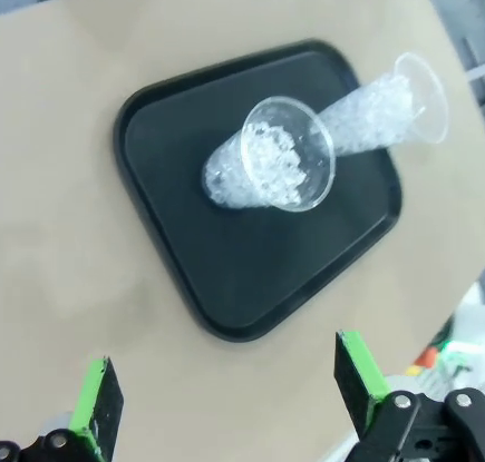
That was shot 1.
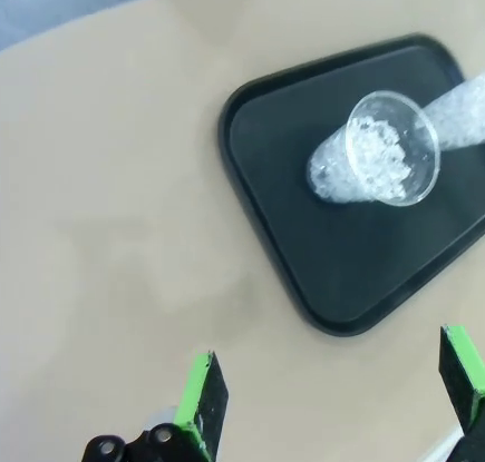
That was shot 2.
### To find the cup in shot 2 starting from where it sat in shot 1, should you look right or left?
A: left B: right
B

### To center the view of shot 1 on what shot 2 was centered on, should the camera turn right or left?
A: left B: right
A

